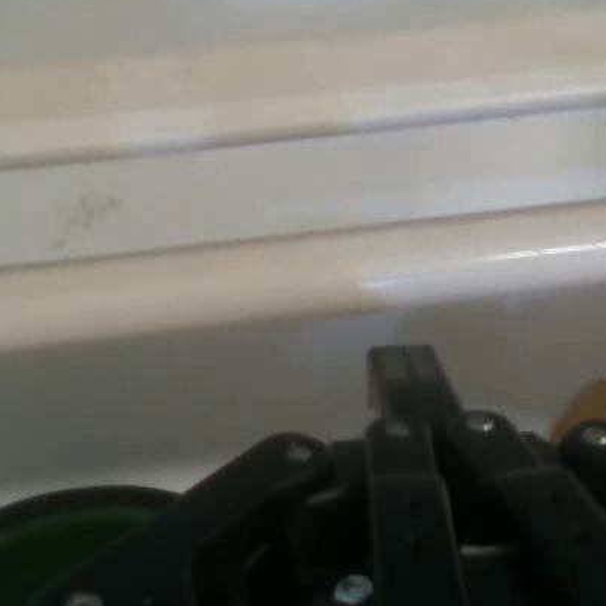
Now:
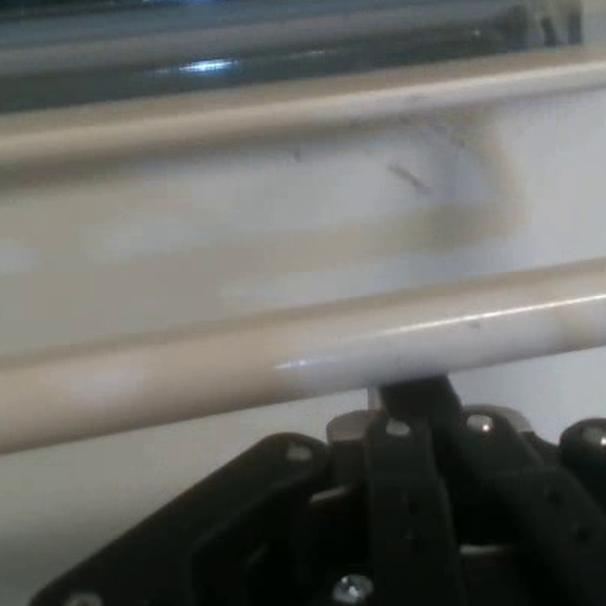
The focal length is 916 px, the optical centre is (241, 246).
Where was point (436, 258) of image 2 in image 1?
[590, 0]
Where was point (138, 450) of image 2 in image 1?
[270, 177]
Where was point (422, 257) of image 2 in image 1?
out of view
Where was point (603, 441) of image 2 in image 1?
on the gripper
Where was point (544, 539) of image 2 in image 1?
on the gripper
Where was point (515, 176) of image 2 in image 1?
out of view
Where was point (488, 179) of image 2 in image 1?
out of view
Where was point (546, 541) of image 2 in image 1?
on the gripper
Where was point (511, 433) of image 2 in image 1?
on the gripper
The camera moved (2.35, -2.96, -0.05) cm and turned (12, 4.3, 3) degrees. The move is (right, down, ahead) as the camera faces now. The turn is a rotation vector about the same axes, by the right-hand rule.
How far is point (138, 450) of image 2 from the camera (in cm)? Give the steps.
In image 1: (270, 177)
Lens distortion: small
Without the rotation = (270, 177) rotated by (-12, -4.3, -3) degrees = (202, 370)
Parallax in y = 370 − 450 = -80 px
Pixels from centre = 370 − 246 = 124 px
Depth = (focal length × move down − pixels from centre × move ahead) ÷ parallax = (916 × (-2.96) − 124 × (-0.05)) ÷ (-80) = (-2711.36 − (-6.2)) ÷ (-80) = -2705.16 ÷ (-80) = 33.8 cm
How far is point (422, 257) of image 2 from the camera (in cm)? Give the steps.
In image 1: out of view, so can't triangulate
Depth ≈ 38.9 cm
